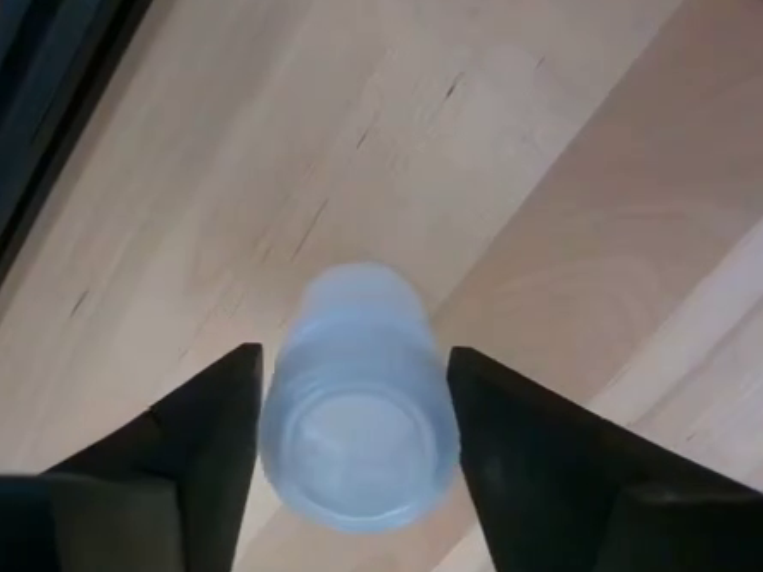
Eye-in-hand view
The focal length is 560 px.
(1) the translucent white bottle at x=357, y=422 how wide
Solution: 3.0 cm
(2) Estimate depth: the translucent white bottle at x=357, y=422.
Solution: 8.8 cm
